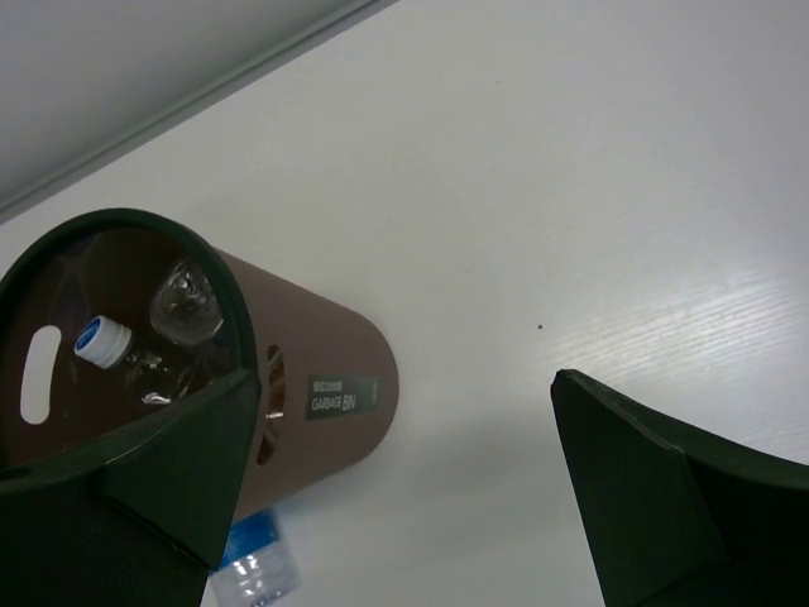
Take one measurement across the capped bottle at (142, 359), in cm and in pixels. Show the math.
Real span ≈ 3.9 cm
Edges: (126, 392), (152, 340)
Span in the image = √((152 - 126)² + (392 - 340)²) = 58 px
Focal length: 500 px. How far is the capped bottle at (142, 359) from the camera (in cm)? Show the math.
Distance = focal length · real span / span in the image = 500 · 3.9 / 58 = 33.6 cm
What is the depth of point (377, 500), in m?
0.45
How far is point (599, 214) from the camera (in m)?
0.42
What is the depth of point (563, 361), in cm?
41.1
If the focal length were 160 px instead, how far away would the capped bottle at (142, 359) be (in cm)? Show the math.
Distance = focal length · real span / span in the image = 160 · 3.9 / 58 = 10.8 cm
